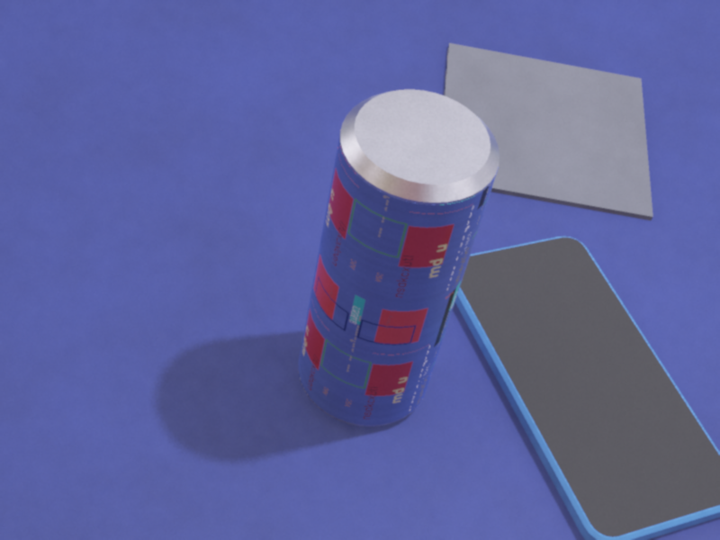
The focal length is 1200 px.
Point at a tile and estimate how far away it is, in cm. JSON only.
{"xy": [558, 130], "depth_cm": 60.7}
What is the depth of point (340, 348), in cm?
44.0
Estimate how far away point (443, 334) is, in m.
0.450
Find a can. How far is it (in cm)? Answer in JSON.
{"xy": [393, 252], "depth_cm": 39.5}
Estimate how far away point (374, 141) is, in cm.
38.5
